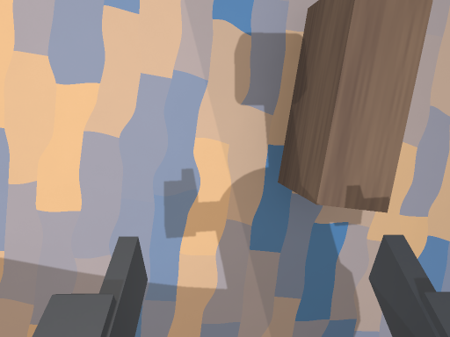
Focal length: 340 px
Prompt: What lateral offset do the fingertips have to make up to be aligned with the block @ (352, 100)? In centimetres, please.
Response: 4.9 cm right

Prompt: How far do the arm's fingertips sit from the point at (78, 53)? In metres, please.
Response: 0.155 m

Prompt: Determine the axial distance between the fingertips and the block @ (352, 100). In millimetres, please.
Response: 74 mm

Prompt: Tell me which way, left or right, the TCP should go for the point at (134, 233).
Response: left

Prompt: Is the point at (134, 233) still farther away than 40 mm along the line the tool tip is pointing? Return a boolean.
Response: true

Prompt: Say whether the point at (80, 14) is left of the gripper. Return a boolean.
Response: true

